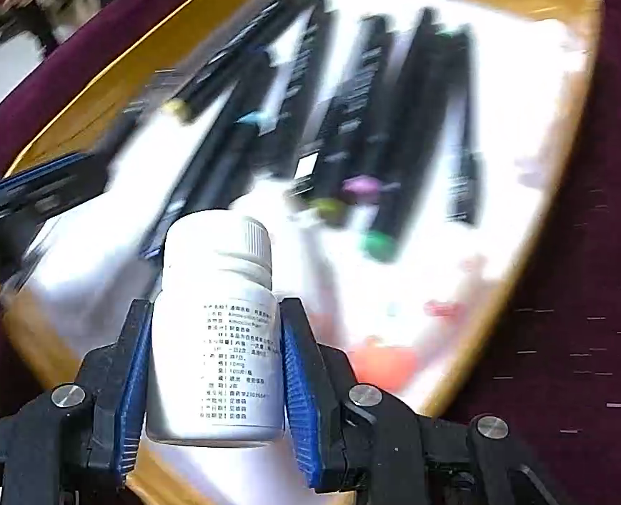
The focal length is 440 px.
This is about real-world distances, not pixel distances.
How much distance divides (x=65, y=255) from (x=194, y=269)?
13.5 cm

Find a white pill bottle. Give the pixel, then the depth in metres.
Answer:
[216,334], 0.098 metres

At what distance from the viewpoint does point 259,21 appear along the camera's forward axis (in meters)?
0.247

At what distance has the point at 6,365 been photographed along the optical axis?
0.177 metres

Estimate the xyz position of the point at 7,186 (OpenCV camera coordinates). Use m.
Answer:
(-0.109, -0.022, 0.131)

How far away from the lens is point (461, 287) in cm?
14.2

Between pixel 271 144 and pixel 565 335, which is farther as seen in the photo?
pixel 271 144

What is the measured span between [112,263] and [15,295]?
0.055 meters

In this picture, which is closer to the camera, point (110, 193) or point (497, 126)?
point (497, 126)

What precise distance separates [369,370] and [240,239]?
0.217 ft

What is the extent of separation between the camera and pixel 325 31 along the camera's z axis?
0.243m

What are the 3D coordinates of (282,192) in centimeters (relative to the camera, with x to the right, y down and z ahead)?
(-1.2, -2.7, 19.8)

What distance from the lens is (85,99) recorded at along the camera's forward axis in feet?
0.695

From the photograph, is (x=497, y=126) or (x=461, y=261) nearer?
(x=461, y=261)

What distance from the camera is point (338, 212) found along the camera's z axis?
187mm

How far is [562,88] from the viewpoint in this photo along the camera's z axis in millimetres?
185

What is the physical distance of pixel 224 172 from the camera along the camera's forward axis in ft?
0.654

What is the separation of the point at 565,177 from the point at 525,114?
0.037m
